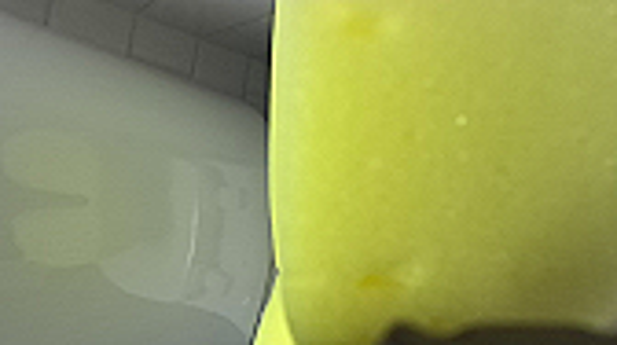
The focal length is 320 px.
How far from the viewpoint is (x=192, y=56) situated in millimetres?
456

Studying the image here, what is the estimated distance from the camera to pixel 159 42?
43.0 centimetres

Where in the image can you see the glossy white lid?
(112,137)

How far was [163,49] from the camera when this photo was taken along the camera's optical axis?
433 mm

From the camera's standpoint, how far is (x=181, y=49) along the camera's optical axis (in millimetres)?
447

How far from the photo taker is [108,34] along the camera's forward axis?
15.56 inches

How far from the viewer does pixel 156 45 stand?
1.404ft

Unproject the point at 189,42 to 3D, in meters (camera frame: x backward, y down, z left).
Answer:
(-0.452, -0.188, 0.156)

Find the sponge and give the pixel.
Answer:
(442, 166)

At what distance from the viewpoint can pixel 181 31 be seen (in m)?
0.443

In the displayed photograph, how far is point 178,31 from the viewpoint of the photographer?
1.449ft
